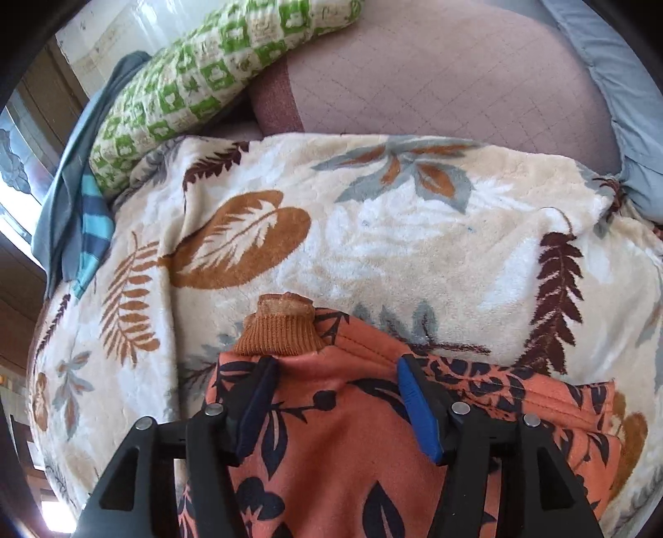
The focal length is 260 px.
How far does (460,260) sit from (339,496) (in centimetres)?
16.0

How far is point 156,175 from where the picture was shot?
0.984 ft

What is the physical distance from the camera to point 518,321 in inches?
5.25

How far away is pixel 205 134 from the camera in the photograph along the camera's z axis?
299 mm

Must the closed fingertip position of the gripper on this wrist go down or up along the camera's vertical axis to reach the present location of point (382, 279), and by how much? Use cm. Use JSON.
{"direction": "up", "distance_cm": 4.5}

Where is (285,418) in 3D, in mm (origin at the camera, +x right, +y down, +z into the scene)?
(-22, 54, 98)

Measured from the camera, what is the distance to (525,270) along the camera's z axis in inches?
5.54

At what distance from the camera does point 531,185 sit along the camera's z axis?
164 millimetres

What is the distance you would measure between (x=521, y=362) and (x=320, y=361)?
0.13m

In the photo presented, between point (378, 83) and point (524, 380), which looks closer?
point (524, 380)

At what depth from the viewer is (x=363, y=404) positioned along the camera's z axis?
10.3 cm

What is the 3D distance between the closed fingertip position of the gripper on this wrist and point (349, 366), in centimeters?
2.2

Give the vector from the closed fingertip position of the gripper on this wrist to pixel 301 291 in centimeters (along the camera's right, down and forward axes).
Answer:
(-2.6, -3.6, 4.9)

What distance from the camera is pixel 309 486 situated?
8.1 cm

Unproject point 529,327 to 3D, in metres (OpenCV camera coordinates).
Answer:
(0.127, 0.023, 0.131)

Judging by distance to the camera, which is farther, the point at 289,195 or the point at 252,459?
the point at 289,195

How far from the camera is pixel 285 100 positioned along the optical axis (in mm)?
272

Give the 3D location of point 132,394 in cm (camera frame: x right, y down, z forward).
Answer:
(-18.8, 9.5, 16.6)

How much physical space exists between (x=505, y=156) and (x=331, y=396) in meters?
0.25

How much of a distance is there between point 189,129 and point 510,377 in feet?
1.46

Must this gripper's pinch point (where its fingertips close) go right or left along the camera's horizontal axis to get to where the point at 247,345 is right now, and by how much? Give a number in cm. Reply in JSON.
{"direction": "left", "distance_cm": 4.4}

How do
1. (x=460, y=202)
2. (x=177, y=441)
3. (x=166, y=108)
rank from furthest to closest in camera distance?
(x=166, y=108)
(x=460, y=202)
(x=177, y=441)

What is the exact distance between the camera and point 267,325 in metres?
0.12

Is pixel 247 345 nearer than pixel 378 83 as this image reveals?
Yes

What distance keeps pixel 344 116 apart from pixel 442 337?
29.4 cm

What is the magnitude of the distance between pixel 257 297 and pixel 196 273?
0.07m

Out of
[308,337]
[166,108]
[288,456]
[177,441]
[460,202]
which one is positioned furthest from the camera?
[166,108]
